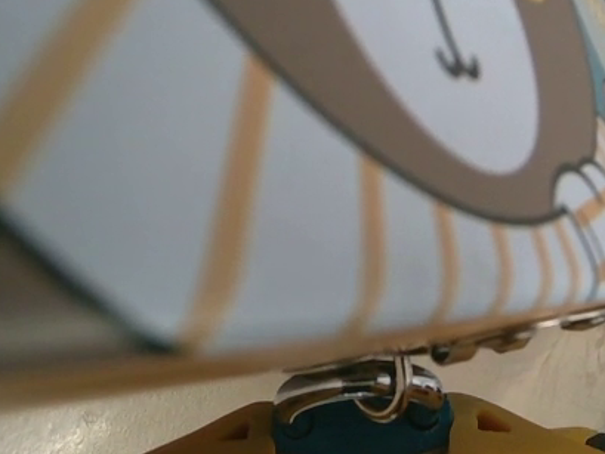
| camera-nearest of the spot at (101, 17) and the spot at (178, 416) | The spot at (101, 17) |
| Distance (the blue padlock at (357, 436), the tin at (330, 132)) | 5 centimetres |
| distance from camera to the blue padlock at (357, 436) | 8 centimetres |
| depth at the tin at (330, 132) | 4 centimetres |
| the spot at (80, 448) → the spot at (413, 419) length | 9 centimetres |
